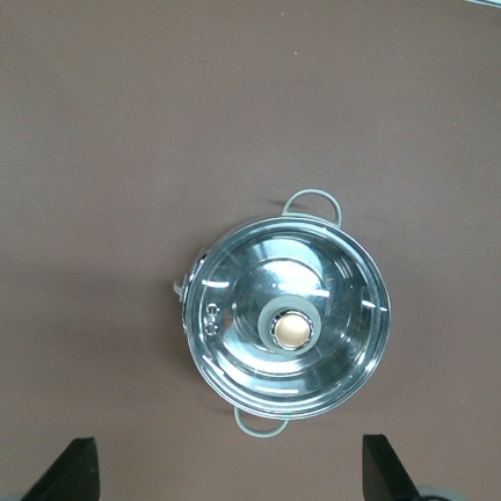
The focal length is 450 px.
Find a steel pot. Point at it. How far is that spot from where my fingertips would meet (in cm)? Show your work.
Where the fingertips would meet: at (230, 443), depth ≈ 16.4 cm
Steel pot: at (287, 307), depth ≈ 48.5 cm
Ahead = object depth - fingertip depth = 48.5 - 16.4 = 32.1 cm
Right of the fingertips ≈ 3.9 cm
Down from the fingertips ≈ -3.0 cm
Total distance = sqrt(ahead^2 + right^2 + down^2) = sqrt(32.1^2 + 3.9^2 + (-3.0)^2) = 32.5 cm
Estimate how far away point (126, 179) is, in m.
0.63
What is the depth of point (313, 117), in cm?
63.3
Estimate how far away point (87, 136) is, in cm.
62.5
